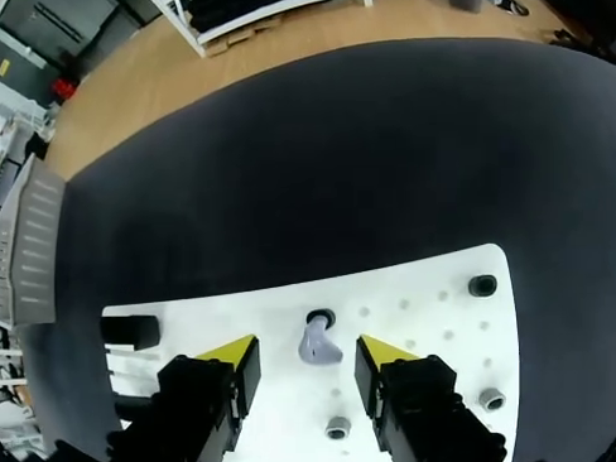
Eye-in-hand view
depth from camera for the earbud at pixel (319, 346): 0.095 m
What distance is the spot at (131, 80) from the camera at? 1.770 m
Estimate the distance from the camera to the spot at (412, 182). 0.138 m
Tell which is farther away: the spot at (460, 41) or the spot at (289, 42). The spot at (289, 42)
